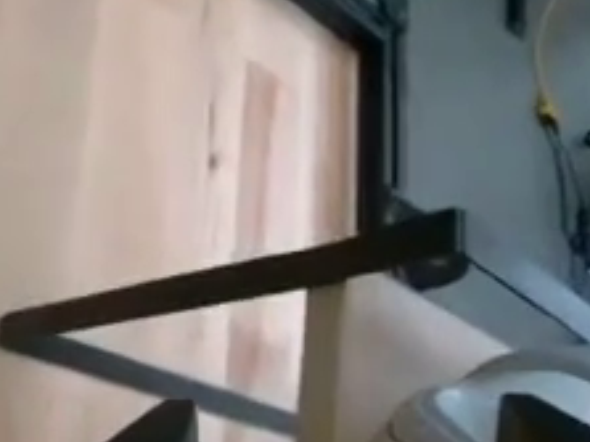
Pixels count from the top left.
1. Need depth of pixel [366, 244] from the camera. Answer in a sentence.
Relative to the camera, pixel [366, 244] sits at a depth of 21 cm.
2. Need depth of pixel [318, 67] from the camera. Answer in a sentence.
Relative to the camera, pixel [318, 67] sits at a depth of 50 cm.
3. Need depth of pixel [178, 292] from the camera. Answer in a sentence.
Relative to the camera, pixel [178, 292] sits at a depth of 24 cm.
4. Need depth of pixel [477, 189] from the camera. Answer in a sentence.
Relative to the camera, pixel [477, 189] sits at a depth of 262 cm.
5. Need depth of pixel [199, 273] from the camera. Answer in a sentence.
Relative to the camera, pixel [199, 273] sits at a depth of 24 cm.
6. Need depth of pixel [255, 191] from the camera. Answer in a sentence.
Relative to the camera, pixel [255, 191] sits at a depth of 43 cm.
